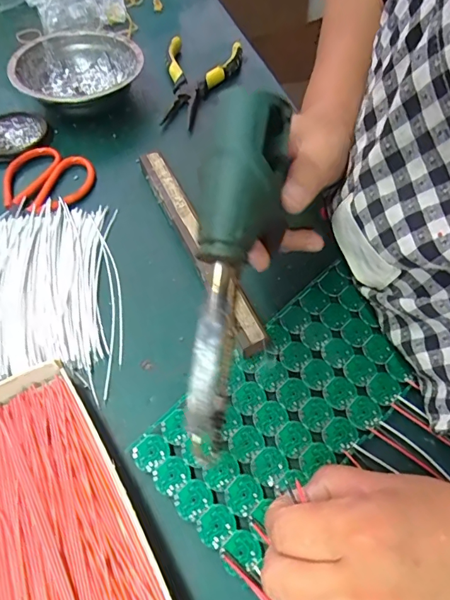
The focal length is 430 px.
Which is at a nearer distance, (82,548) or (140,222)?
(82,548)

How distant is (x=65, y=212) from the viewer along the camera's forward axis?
36.5cm

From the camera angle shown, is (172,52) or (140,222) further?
(172,52)

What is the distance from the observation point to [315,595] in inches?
7.06

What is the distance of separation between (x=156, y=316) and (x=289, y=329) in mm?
98

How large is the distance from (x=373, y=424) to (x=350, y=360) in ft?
0.144

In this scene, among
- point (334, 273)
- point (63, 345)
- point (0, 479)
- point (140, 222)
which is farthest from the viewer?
point (140, 222)

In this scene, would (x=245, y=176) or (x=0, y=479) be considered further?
(x=0, y=479)

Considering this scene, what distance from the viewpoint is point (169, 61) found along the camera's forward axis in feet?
1.527

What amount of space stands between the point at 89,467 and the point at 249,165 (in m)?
0.190

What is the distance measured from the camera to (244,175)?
0.684ft

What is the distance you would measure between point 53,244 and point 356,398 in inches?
10.15

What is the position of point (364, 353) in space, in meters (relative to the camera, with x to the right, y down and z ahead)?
(0.095, 0.036, 0.294)

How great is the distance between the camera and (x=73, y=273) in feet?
1.090

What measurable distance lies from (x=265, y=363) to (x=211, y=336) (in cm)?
8.9

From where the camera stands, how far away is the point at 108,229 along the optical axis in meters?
0.359

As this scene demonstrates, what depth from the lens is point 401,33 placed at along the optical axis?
0.224 meters

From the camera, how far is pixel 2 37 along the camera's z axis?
0.533 m

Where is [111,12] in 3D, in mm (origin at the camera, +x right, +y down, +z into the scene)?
(-128, -322, 483)

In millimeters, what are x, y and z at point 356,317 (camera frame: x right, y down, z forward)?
(94, 12, 308)

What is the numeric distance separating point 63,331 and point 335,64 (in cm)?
27.5

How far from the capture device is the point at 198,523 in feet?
0.780

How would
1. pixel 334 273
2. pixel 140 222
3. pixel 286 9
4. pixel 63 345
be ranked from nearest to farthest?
pixel 63 345, pixel 334 273, pixel 140 222, pixel 286 9
